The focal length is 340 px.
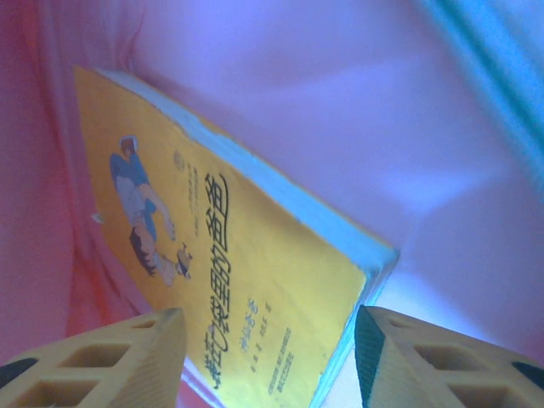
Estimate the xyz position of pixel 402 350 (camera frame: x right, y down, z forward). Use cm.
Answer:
(2.7, 3.0, 6.7)

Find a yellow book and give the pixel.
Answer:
(246, 280)

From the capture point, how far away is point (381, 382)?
0.074 m

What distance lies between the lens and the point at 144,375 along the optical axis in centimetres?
6.6

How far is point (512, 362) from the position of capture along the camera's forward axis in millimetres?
63

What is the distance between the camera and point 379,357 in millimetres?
76

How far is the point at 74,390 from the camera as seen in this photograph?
0.059 meters

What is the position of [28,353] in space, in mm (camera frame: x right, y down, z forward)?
(-49, 31, 67)

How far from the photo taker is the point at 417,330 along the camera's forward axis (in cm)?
7.6

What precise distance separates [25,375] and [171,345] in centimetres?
3.0

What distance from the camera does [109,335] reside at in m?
0.073

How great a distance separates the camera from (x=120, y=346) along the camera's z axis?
0.071 metres
